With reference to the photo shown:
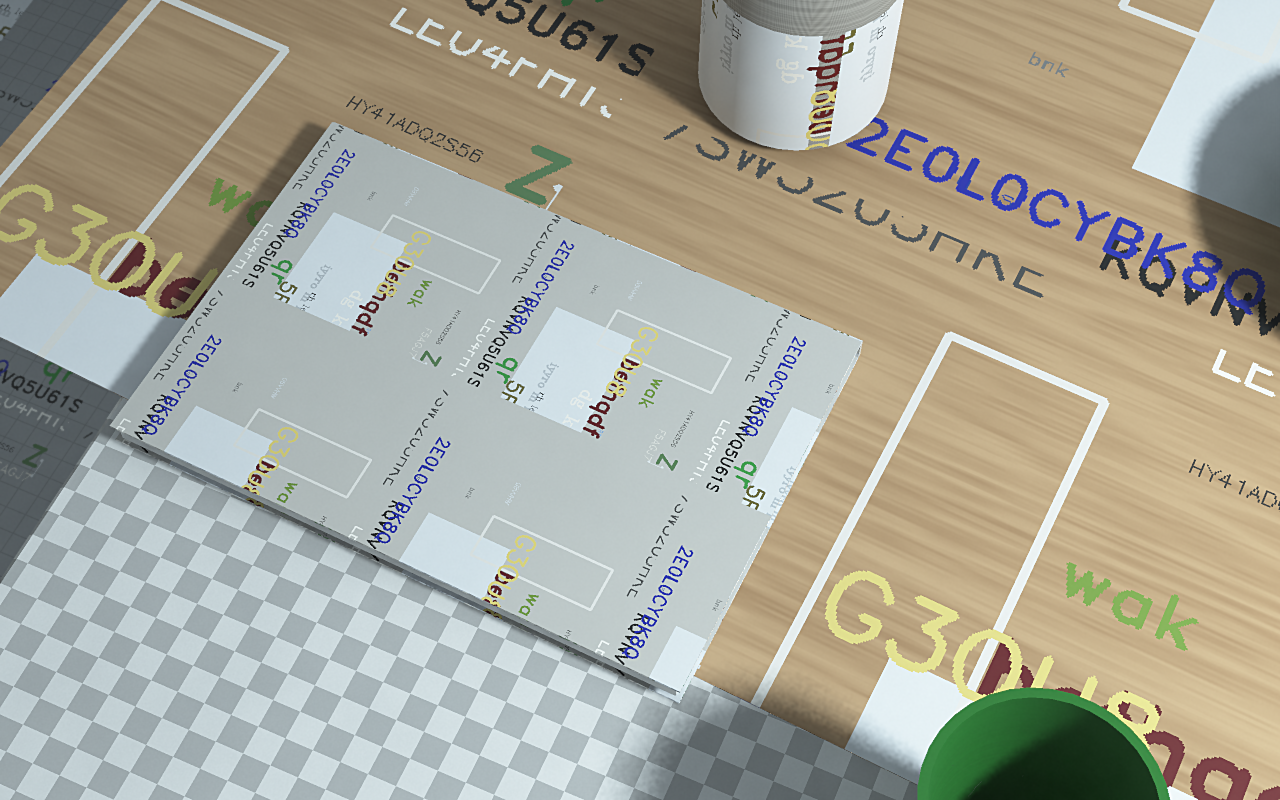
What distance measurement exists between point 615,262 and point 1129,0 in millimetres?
246

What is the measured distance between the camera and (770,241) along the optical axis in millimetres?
725

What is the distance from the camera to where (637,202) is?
0.733 meters

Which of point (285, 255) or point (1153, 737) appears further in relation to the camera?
point (285, 255)

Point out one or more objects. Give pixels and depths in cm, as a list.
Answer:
- book (497, 404): 67.6 cm

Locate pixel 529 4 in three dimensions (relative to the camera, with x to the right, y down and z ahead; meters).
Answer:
(-0.044, -0.157, 0.782)

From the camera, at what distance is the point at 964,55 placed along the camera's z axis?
2.529 ft

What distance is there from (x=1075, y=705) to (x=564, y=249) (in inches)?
10.27

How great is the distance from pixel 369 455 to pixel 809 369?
155mm

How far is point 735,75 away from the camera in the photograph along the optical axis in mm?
716

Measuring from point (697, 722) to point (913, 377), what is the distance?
15.1 cm

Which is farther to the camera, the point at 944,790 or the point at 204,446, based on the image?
the point at 204,446

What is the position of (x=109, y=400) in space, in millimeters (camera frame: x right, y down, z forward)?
(-407, 0, 1507)

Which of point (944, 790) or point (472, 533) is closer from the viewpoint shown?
point (944, 790)

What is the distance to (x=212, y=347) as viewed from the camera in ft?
2.254

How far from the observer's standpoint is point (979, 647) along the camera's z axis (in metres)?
0.643

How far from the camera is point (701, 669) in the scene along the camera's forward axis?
0.638m

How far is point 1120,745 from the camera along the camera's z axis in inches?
21.49
